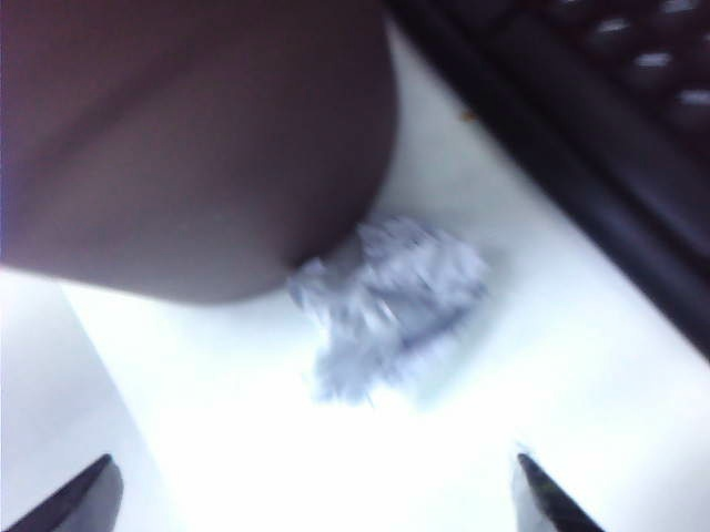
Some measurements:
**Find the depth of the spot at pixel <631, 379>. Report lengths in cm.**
Its depth is about 16.8cm.

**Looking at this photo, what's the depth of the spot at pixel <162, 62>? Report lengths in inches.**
Maybe 3.3in.

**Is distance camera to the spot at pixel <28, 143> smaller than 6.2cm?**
Nope.

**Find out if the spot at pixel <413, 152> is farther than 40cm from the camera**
Nope.

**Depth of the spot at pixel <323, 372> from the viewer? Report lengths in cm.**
About 19.6cm from the camera.

